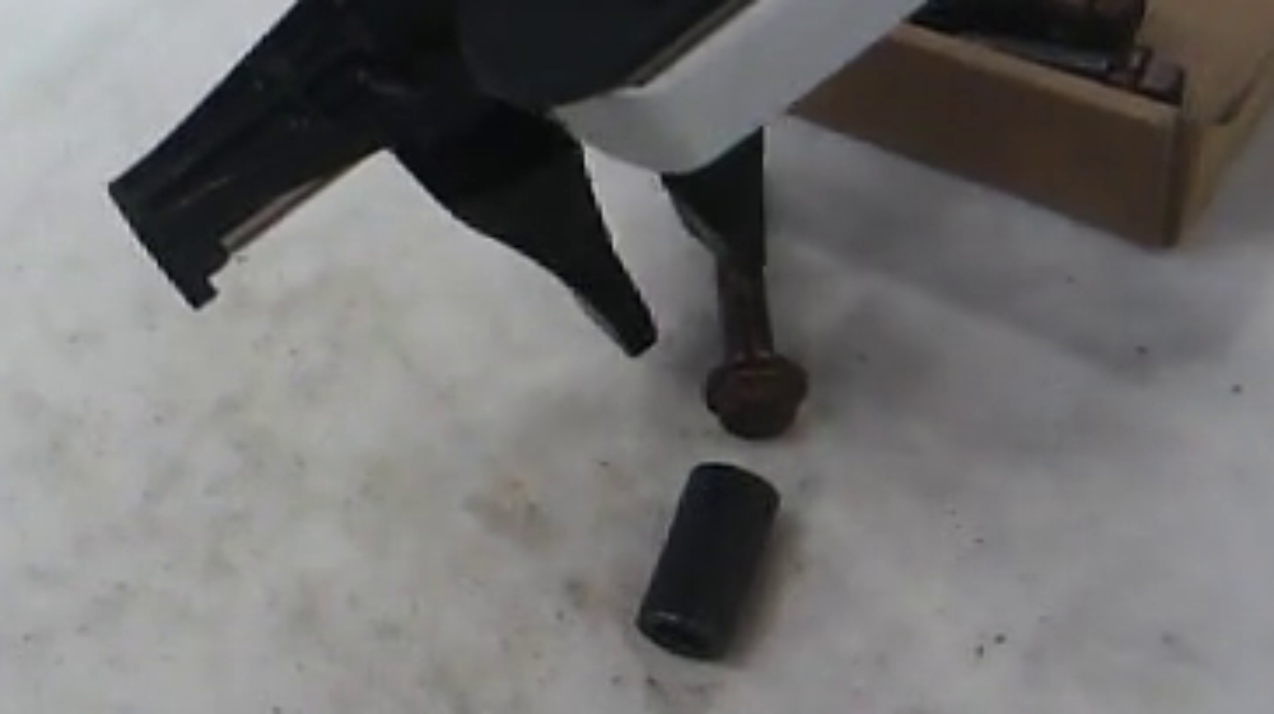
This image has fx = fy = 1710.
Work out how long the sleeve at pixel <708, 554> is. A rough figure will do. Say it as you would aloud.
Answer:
Thirty-seven millimetres.
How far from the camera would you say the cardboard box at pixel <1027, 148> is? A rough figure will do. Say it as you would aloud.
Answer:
Three hundred forty-five millimetres.
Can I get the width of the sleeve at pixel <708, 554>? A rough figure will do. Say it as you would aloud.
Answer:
Nineteen millimetres.
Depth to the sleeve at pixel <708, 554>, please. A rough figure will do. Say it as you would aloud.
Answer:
Three hundred twenty millimetres.
